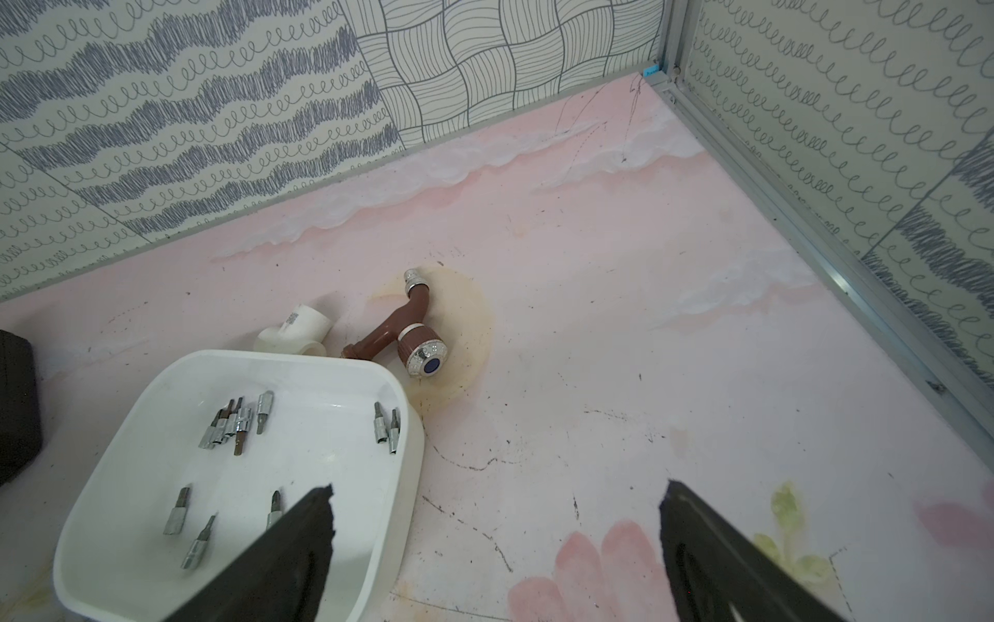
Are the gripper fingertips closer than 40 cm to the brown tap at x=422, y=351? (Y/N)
Y

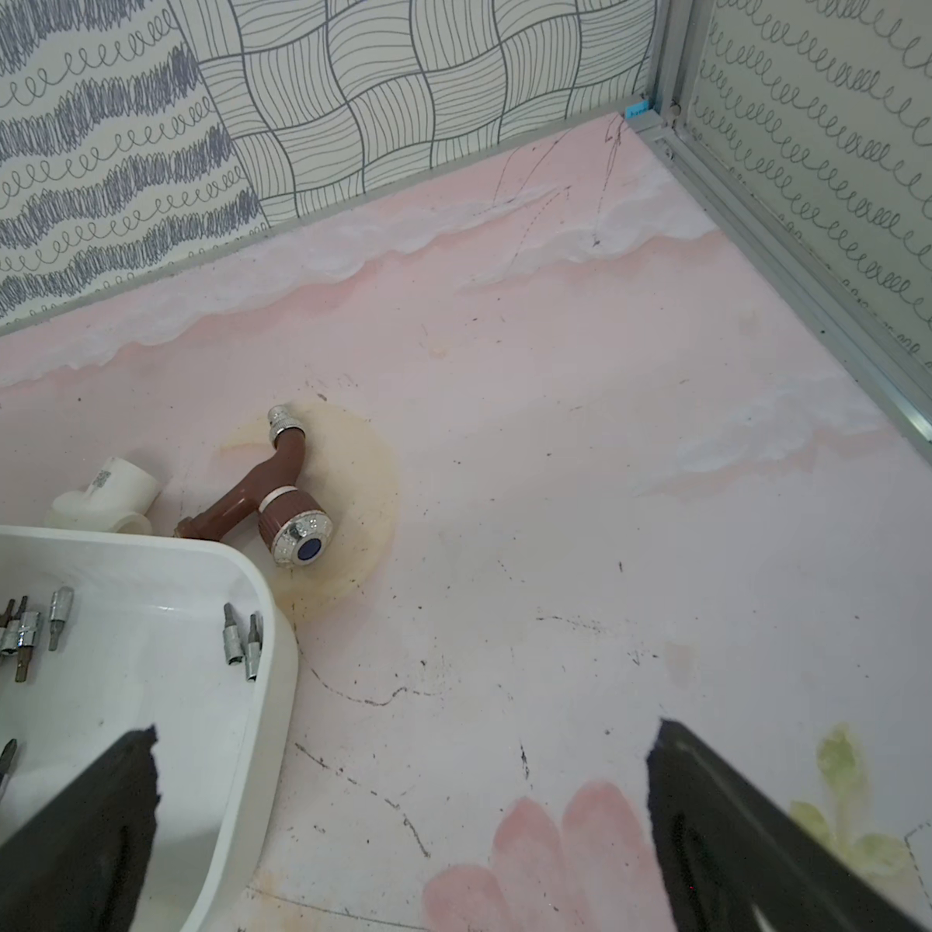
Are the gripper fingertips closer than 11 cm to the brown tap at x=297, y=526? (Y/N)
N

